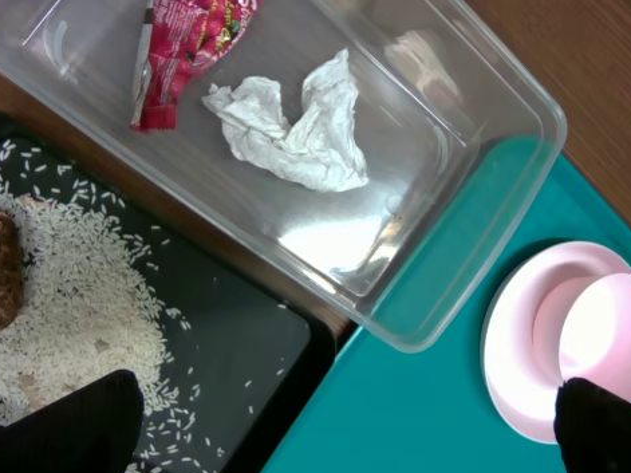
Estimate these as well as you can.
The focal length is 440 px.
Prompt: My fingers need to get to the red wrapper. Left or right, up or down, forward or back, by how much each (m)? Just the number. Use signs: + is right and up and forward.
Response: (-0.100, 0.073, 0.239)

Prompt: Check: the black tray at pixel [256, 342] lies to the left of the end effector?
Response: yes

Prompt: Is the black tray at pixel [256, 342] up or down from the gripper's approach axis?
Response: down

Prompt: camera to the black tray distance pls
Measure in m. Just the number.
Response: 0.330

